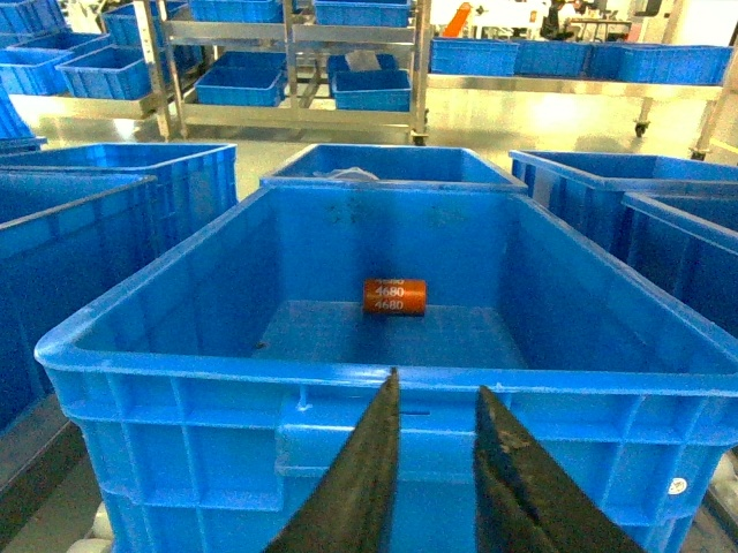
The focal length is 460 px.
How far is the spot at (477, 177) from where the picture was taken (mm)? Approx. 844 millimetres.
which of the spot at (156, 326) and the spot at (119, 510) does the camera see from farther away The spot at (156, 326).
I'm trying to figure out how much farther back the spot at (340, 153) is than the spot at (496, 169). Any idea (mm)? Approx. 275 millimetres.
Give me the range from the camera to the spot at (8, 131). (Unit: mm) Approx. 939 millimetres.
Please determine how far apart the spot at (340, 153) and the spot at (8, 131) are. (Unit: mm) Approx. 679 millimetres.
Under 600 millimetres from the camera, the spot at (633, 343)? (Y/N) Y.
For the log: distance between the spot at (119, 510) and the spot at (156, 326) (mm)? Approx. 102 millimetres.
